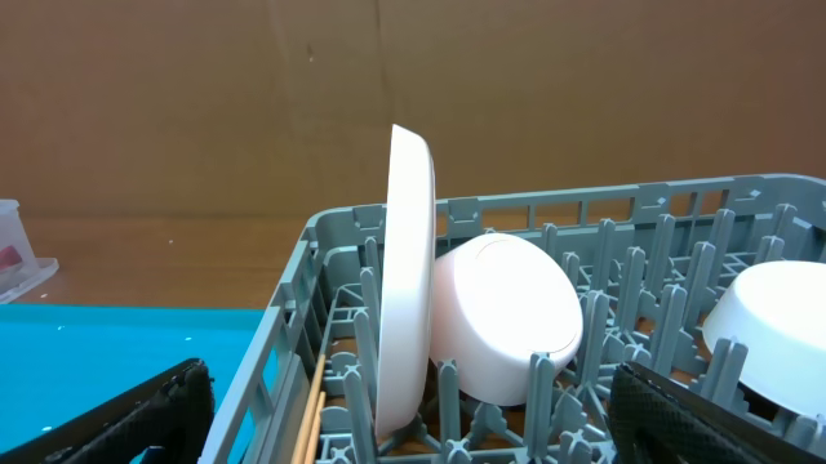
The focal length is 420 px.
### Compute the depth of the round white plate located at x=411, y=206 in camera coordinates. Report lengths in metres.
0.182

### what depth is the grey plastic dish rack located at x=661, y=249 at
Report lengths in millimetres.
391

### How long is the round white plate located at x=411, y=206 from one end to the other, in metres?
0.144

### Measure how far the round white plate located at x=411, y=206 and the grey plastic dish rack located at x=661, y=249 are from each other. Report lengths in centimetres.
31.7

